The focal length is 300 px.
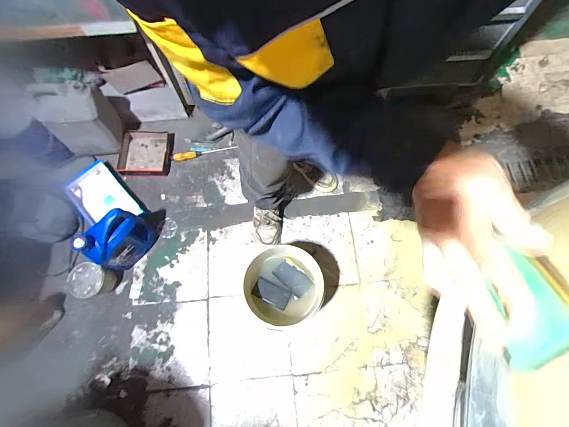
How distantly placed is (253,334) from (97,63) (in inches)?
53.13

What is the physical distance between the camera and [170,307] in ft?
4.091

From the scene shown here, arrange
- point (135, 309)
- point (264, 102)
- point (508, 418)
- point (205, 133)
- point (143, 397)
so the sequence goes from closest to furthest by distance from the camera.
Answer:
point (508, 418) < point (264, 102) < point (143, 397) < point (135, 309) < point (205, 133)

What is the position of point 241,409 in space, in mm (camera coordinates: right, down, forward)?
(-158, 720, 1113)

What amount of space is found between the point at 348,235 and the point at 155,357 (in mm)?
921

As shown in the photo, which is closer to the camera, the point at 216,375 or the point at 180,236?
the point at 216,375

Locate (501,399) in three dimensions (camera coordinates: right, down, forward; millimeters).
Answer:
(184, 157, 256)

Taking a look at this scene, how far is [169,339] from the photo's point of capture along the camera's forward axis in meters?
1.205

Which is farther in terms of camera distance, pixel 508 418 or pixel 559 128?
pixel 559 128

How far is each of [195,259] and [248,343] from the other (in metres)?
0.406

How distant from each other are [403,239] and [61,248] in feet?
5.140

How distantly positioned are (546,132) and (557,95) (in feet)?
0.743

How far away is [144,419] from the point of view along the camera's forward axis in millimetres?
1090

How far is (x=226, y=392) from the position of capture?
1.132m

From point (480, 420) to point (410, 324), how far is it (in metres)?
1.003

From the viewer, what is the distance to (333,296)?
122.6 centimetres

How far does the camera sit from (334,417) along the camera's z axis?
1095 mm

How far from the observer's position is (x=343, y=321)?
1.200 metres

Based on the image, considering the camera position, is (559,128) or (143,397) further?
(559,128)

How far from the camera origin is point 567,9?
183.1 centimetres

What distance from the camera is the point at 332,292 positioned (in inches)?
48.40

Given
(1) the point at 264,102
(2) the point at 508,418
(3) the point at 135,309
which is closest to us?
(2) the point at 508,418

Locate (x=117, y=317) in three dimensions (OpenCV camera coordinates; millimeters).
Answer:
(-680, 425, 1233)
